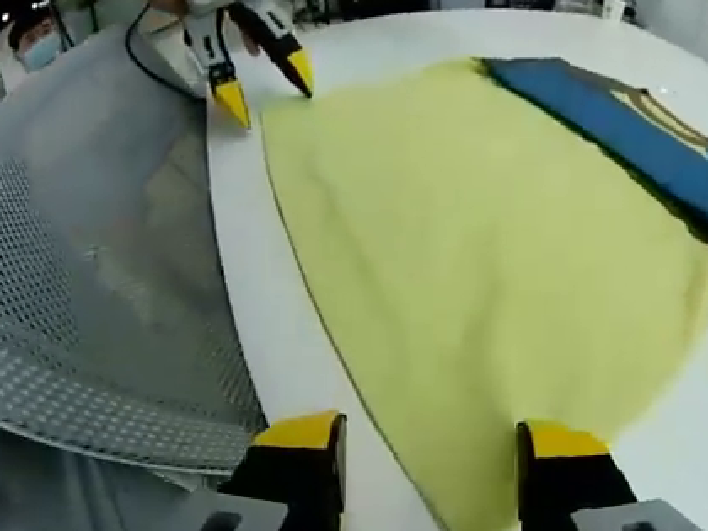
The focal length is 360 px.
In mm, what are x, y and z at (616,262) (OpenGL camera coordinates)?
(144, 1, -160)

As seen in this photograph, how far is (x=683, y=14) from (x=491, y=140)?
2.57 meters

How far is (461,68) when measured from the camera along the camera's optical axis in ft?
1.13

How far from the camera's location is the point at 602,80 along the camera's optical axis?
324 millimetres

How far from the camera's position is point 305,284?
0.614 feet

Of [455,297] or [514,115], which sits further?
[514,115]

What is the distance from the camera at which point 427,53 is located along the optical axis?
395 mm

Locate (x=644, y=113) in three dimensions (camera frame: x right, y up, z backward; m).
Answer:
(0.305, 0.168, -0.264)

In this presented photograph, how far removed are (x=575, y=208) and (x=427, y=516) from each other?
193 mm

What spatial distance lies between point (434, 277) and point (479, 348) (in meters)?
0.04

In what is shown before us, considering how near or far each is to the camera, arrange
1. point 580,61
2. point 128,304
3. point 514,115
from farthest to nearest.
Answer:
point 580,61 → point 514,115 → point 128,304

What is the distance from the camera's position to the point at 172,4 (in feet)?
0.78

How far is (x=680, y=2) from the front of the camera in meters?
1.03

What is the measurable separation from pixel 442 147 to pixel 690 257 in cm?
19.2

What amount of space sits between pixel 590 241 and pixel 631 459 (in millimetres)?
125

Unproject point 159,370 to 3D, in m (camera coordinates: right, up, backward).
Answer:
(-0.079, -0.041, -0.123)

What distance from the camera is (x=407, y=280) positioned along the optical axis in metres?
0.17

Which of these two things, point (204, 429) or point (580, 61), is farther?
point (580, 61)

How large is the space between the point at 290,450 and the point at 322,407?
0.06m

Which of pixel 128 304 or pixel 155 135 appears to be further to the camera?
pixel 155 135

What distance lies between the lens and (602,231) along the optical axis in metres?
0.17

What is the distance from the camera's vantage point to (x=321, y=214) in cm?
21.5

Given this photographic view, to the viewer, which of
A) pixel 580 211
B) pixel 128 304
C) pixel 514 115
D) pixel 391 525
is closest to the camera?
pixel 391 525
